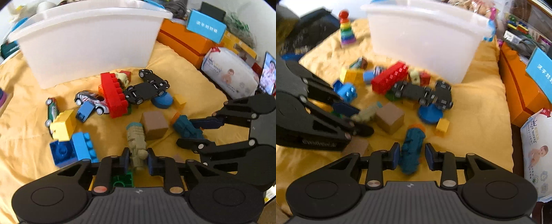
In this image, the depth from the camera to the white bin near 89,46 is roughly 16.5 cm.
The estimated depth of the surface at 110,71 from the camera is 23.0 cm.
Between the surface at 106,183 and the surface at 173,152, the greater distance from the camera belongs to the surface at 173,152.
